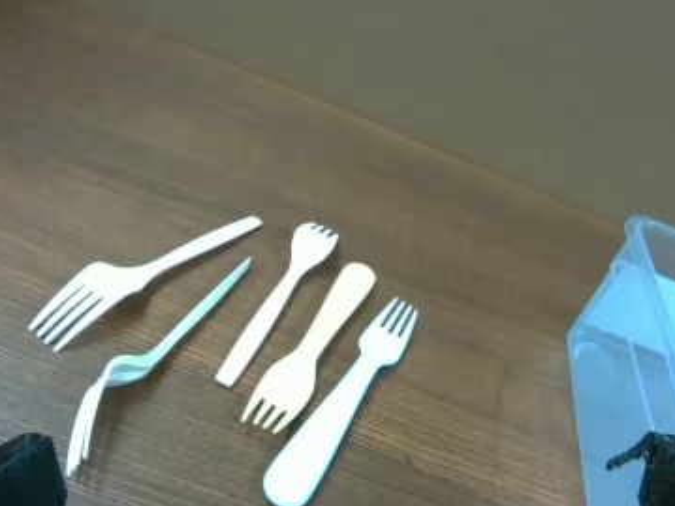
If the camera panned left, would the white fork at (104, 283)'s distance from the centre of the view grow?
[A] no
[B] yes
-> [A]
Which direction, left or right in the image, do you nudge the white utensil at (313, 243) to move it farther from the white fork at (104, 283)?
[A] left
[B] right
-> [B]
